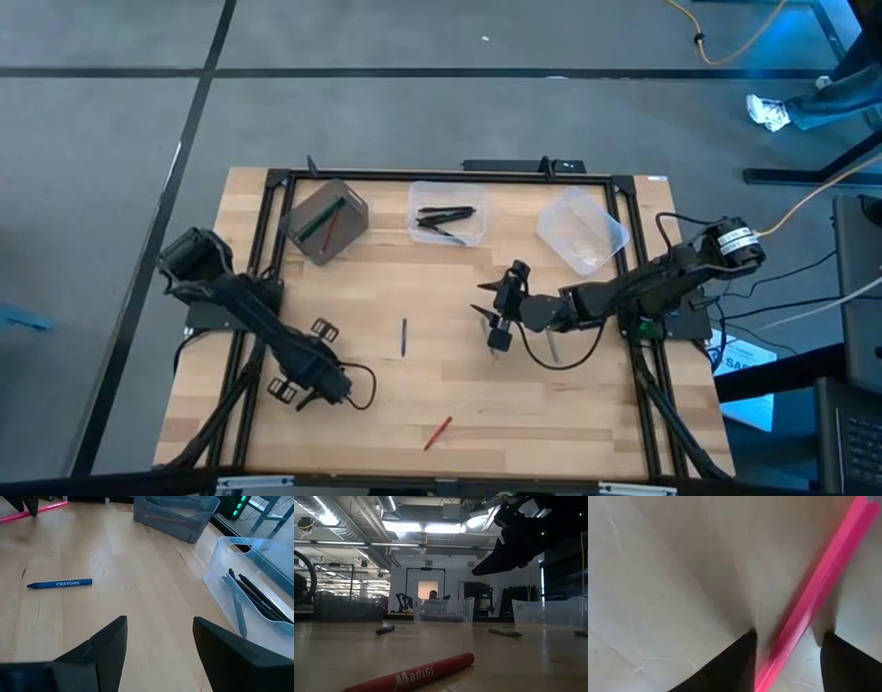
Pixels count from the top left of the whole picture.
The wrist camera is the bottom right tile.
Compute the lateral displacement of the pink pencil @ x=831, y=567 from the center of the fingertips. Right 1.1cm
